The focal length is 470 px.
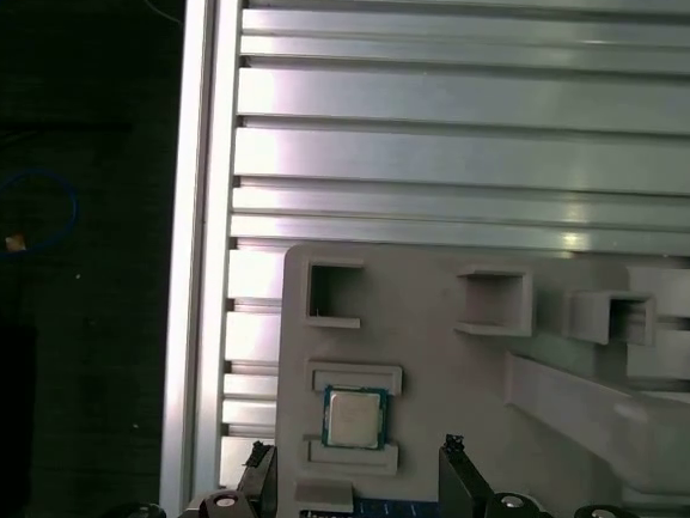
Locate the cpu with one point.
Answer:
[355, 416]

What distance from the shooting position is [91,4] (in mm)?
1208

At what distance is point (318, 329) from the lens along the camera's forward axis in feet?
0.972

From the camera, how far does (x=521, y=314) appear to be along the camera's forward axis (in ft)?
0.857

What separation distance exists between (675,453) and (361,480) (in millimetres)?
182

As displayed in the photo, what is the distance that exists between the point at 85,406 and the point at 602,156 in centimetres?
122.8

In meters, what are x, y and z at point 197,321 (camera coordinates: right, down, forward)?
(-0.096, 0.041, 0.306)

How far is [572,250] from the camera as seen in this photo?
0.311m

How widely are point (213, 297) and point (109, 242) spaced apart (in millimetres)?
1001

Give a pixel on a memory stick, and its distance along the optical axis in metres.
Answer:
[394,509], 0.278 metres

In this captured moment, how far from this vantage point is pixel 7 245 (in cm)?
115.7

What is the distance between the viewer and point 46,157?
1177 millimetres

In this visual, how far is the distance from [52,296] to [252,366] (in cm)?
108.4

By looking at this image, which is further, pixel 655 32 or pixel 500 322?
pixel 655 32

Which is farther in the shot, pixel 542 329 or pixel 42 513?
pixel 42 513

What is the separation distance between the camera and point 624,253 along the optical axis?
309 mm

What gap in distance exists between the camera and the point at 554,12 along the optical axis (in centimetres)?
32.1

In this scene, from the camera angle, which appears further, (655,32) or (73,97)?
(73,97)

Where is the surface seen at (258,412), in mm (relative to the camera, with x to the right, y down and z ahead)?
(-55, 99, 299)
